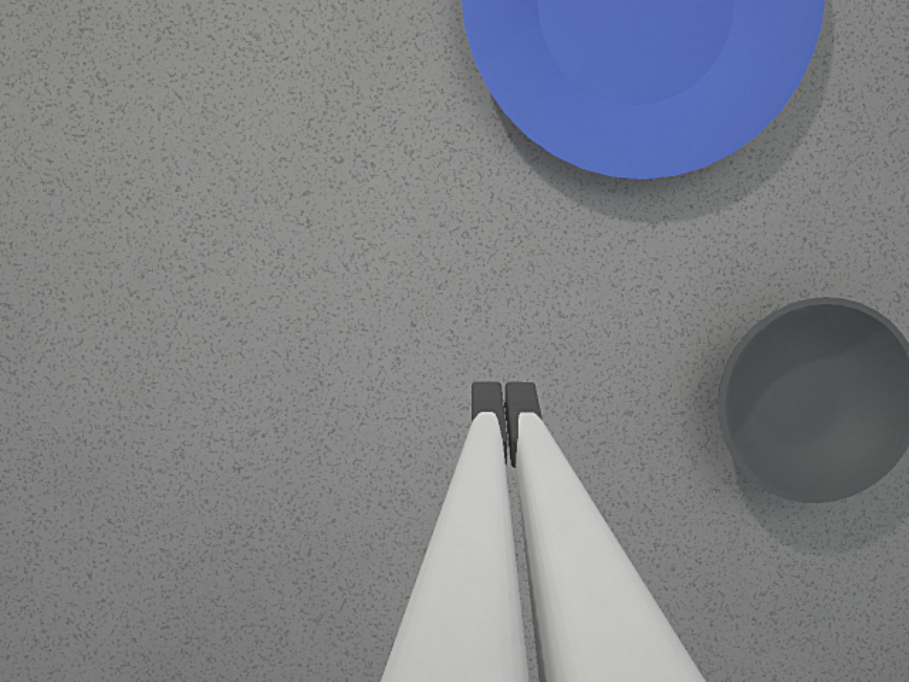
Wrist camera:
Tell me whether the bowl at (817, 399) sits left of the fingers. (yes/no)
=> no
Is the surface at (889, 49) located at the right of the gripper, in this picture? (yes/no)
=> yes
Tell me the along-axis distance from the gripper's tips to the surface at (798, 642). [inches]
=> 3.6 in along the approach axis.
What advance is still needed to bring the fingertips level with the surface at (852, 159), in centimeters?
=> 17.8 cm from the fingertips.
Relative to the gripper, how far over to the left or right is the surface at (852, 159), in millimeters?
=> Probably 172 mm to the right.
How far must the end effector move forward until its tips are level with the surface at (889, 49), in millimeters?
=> Looks like 198 mm.
